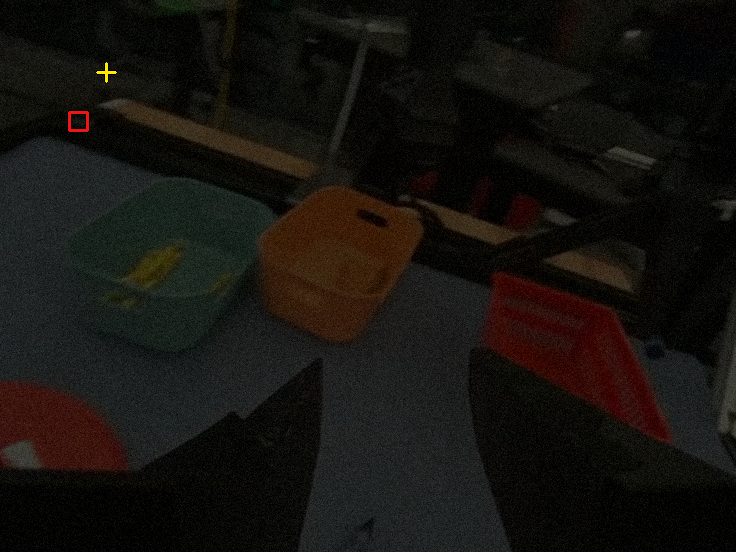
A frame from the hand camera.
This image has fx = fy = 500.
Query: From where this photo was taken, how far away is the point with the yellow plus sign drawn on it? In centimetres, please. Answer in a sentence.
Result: That's 293.2 centimetres.
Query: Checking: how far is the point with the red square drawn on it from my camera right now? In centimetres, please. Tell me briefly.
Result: 54.4 centimetres or so.
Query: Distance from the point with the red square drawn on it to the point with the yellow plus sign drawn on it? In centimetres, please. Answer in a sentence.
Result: That's roughly 290.4 centimetres.
